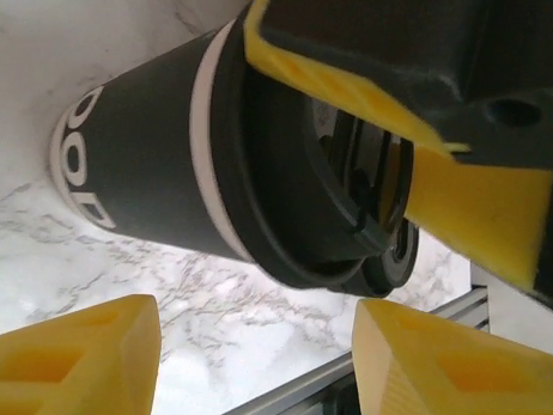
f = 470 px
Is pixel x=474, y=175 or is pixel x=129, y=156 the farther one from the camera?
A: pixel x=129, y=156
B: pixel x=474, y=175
B
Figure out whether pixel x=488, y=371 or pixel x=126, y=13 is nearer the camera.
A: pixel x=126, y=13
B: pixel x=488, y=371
B
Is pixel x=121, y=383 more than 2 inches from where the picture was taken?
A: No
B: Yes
B
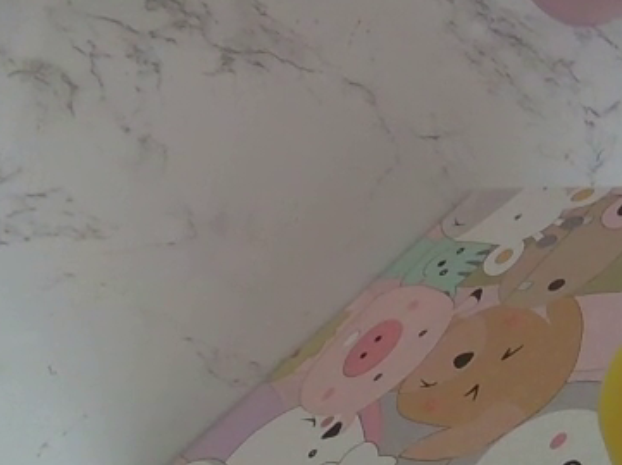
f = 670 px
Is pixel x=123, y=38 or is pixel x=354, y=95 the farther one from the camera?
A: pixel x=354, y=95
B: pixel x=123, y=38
A
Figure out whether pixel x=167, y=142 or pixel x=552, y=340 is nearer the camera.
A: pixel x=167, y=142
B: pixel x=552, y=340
B
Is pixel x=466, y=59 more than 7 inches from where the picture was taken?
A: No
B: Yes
B
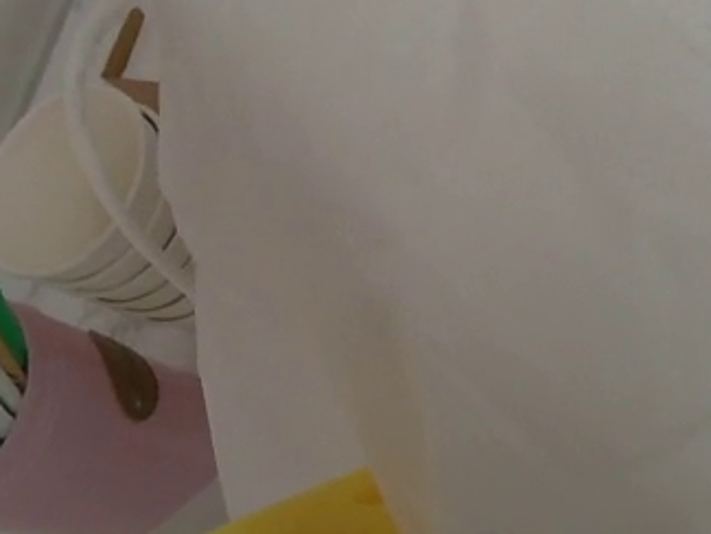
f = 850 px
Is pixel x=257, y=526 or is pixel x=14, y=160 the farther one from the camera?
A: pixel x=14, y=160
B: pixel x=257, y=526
A
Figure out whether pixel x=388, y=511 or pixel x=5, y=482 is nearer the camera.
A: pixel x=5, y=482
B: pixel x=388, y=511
B
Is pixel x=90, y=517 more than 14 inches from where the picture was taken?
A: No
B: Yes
B
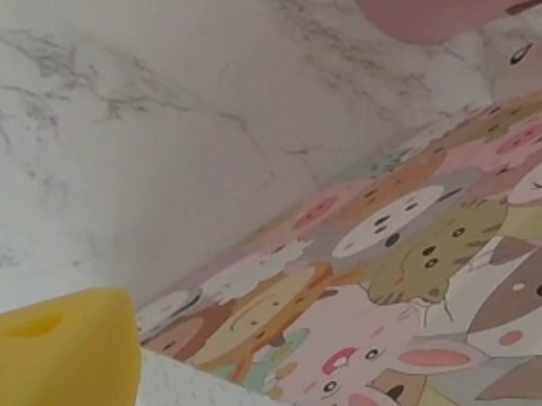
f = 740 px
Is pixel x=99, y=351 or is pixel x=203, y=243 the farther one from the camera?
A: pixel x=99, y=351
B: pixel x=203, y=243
B
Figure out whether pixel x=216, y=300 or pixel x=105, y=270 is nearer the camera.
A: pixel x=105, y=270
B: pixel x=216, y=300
B
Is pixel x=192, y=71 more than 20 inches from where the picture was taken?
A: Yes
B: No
B
